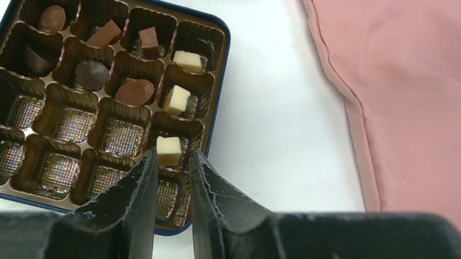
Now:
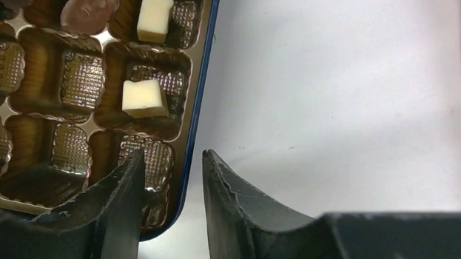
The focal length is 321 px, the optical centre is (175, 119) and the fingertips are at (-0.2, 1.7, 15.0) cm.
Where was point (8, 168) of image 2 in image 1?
[73, 187]
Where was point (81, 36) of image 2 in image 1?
[136, 106]
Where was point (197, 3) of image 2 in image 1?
[199, 97]
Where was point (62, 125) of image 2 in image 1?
[102, 167]
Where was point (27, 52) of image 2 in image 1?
[98, 113]
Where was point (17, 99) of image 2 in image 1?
[88, 140]
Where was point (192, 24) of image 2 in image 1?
[194, 109]
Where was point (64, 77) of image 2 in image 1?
[107, 135]
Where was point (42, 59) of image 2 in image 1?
[101, 120]
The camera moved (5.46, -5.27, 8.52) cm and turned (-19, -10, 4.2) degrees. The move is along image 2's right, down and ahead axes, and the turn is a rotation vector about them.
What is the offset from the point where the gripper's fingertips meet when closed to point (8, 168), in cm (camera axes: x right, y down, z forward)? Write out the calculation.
Match in image 1: (73, 187)
Lens distortion: small
With the camera's turn undone = (73, 187) rotated by (19, 10, -4.2) degrees = (135, 84)
Parallax in x = 135 - 8 = 127 px
Pixels from centre = 135 - 175 = -40 px
Depth = (focal length * move right - pixels from centre * move ahead) / parallax = (321 * 5.46 - (-40) * 8.52) / 127 = (1752.66 - (-340.8)) / 127 = 2093.46 / 127 = 16.5 cm
Right of the camera = (x - centre x) * depth / focal length = (8 - 175) * 16.5 / 321 = -8.6 cm
Down from the camera = (y - centre y) * depth / focal length = (168 - 119) * 16.5 / 321 = 2.5 cm
From the fingertips = (right, down, depth) - fingertips = (-8.6, 2.5, 16.5) - (-0.2, 1.7, 15.0) = (-8.4, 0.8, 1.5) cm
Between the fingers? no
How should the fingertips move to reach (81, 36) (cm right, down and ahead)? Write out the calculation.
Match in image 1: (136, 106)
Lens distortion: small
With the camera's turn undone = (136, 106) rotated by (19, 10, -4.2) degrees = (187, -5)
Parallax in x = 187 - 81 = 106 px
Pixels from centre = 187 - 175 = 12 px
Depth = (focal length * move right - pixels from centre * move ahead) / parallax = (321 * 5.46 - 12 * 8.52) / 106 = (1752.66 - 102.24) / 106 = 1650.42 / 106 = 15.6 cm
Right of the camera = (x - centre x) * depth / focal length = (81 - 175) * 15.6 / 321 = -4.6 cm
Down from the camera = (y - centre y) * depth / focal length = (36 - 119) * 15.6 / 321 = -4.0 cm
From the fingertips = (right, down, depth) - fingertips = (-4.6, -4.0, 15.6) - (-0.2, 1.7, 15.0) = (-4.4, -5.7, 0.6) cm
Between the fingers? no
